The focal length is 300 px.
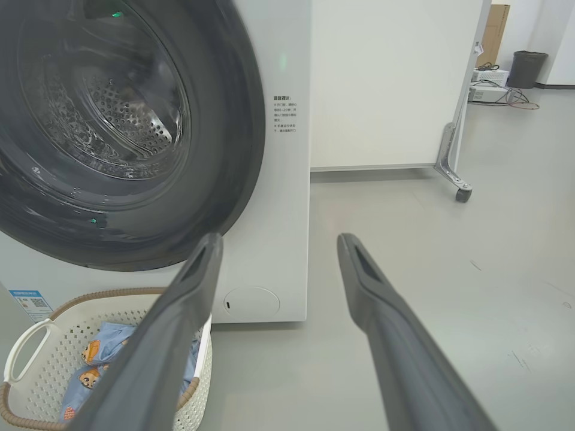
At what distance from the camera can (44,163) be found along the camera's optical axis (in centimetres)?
41.7

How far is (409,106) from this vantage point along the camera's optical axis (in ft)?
3.40

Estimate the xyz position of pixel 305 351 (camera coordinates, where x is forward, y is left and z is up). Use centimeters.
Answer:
(57.0, -3.6, -27.0)

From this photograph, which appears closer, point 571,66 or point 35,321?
point 35,321

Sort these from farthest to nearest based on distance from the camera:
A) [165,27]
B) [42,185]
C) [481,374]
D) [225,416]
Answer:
1. [481,374]
2. [225,416]
3. [42,185]
4. [165,27]

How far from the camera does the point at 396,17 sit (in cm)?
89.7

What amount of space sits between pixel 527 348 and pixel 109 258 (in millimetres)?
789

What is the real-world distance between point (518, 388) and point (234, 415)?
0.50 metres

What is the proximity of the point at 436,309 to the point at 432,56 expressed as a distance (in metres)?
0.77

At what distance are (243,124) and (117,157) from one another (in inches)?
9.09

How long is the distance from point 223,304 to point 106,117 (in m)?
0.37

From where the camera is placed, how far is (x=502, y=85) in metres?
2.48

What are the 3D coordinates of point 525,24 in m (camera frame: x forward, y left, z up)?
(2.600, -1.999, 1.607)

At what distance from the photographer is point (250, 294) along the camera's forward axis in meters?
0.54

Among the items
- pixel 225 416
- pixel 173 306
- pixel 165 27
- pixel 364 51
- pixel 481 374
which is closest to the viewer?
pixel 173 306

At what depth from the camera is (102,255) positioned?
0.43 metres

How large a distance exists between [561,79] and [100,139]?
3.41 m

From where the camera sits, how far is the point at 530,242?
0.86 metres

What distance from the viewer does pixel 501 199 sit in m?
1.07

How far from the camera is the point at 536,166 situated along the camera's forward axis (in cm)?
130.0

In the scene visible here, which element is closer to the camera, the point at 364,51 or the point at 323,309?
the point at 323,309

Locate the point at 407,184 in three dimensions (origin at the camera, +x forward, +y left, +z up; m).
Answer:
(1.174, -0.459, 0.119)

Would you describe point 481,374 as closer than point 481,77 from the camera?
Yes
